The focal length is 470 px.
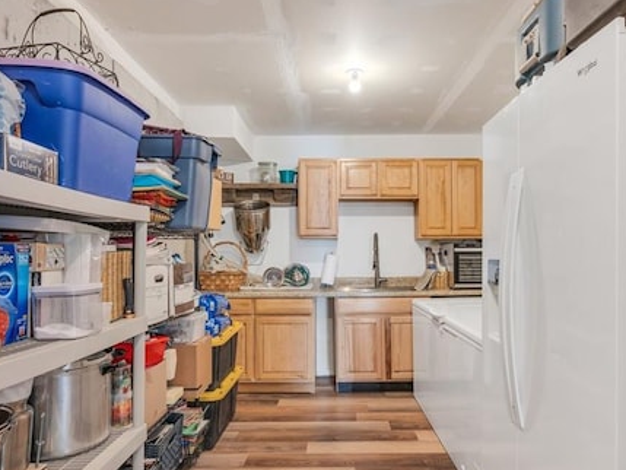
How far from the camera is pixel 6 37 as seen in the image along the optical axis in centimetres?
188

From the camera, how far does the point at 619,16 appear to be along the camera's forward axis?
1.12 meters

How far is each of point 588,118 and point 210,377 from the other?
2.32m

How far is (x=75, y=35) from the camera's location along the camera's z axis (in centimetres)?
240

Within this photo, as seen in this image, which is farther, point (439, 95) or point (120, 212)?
point (439, 95)

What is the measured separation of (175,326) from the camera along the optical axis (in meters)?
2.52

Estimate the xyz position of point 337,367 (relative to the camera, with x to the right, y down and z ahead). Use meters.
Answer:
(0.22, 1.15, 4.02)

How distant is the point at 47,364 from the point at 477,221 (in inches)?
153

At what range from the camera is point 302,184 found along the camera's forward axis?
441 cm

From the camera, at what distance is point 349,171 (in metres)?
4.41

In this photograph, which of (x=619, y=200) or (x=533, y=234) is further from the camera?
(x=533, y=234)

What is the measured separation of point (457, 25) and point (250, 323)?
274 cm

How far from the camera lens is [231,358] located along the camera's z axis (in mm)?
3293

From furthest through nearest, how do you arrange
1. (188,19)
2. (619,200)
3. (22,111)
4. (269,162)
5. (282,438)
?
1. (269,162)
2. (282,438)
3. (188,19)
4. (22,111)
5. (619,200)

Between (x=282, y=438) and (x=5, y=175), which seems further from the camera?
(x=282, y=438)

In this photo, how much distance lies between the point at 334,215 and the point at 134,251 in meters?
2.86

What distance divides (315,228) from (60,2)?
2.67 metres

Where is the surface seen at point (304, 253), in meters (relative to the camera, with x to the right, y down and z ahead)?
(-0.08, 0.19, 4.68)

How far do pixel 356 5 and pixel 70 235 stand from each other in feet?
5.65

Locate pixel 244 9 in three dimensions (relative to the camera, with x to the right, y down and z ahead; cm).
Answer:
(-34, -112, 240)

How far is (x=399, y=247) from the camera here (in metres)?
4.67

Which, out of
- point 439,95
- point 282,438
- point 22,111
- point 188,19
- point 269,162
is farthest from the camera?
point 269,162

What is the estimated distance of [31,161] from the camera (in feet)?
3.88
